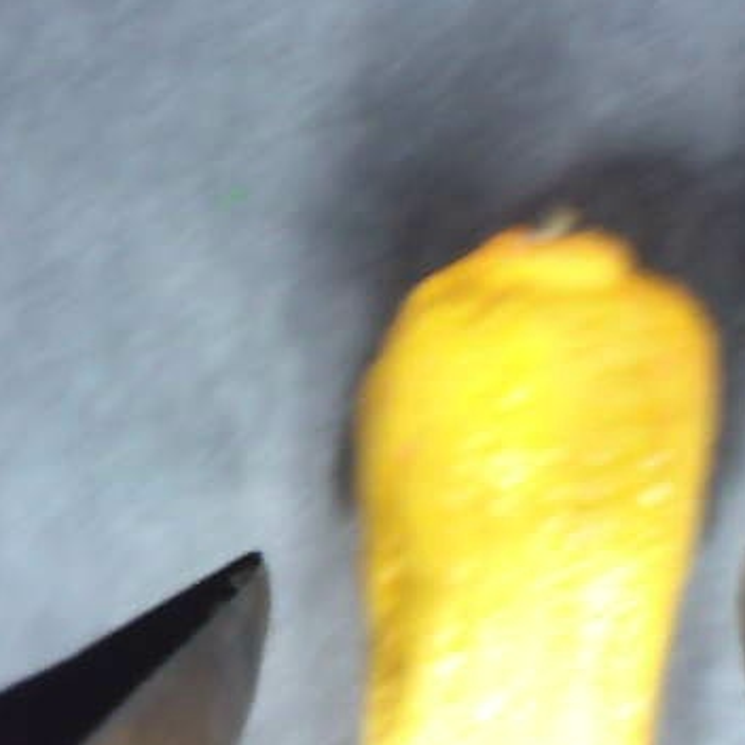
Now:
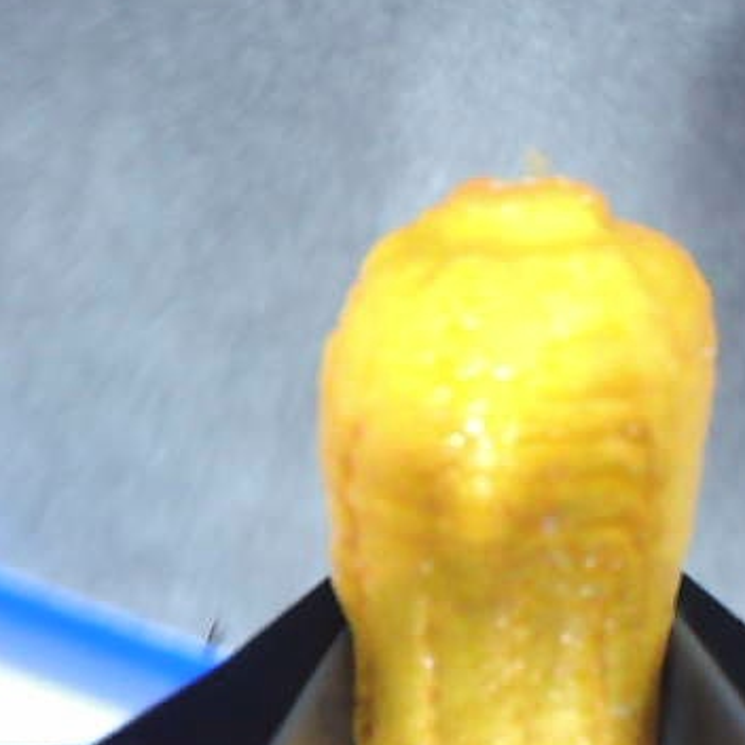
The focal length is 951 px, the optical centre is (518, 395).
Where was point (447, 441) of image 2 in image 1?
moved
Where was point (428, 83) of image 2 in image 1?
hidden
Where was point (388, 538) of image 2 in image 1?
moved
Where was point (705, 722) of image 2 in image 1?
on the gripper
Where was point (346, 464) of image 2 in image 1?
moved
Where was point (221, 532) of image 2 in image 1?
out of view
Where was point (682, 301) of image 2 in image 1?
moved
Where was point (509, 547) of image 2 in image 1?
moved
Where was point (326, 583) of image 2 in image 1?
on the gripper
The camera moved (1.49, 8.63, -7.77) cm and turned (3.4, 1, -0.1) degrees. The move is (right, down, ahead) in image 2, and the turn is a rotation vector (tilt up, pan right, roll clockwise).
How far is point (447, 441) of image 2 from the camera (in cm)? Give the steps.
In image 1: it moved, so can't triangulate
Depth ≈ 9.3 cm
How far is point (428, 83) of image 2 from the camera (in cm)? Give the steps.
In image 1: hidden, so can't triangulate
Depth ≈ 21.9 cm
